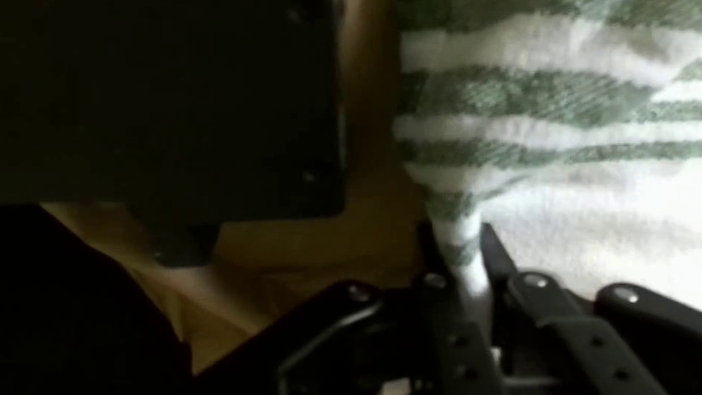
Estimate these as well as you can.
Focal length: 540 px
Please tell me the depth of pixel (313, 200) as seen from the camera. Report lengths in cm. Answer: 12.1
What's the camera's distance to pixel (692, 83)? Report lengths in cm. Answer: 15.0
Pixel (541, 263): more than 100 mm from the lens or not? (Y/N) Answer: Y.
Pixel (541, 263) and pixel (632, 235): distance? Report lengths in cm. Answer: 3.0
